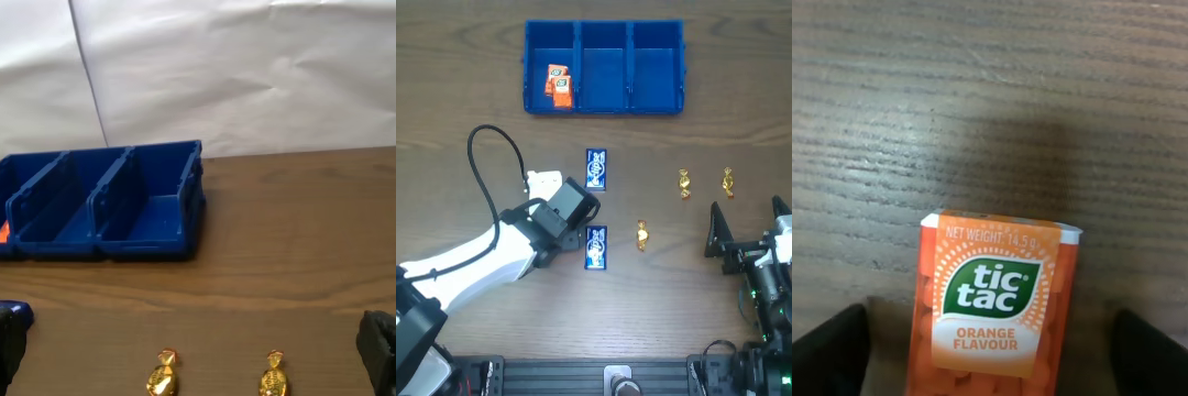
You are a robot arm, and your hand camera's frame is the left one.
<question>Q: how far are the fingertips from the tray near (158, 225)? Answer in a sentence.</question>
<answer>Right now, the tray near (158, 225) is 36.1 centimeters from the gripper tips.</answer>
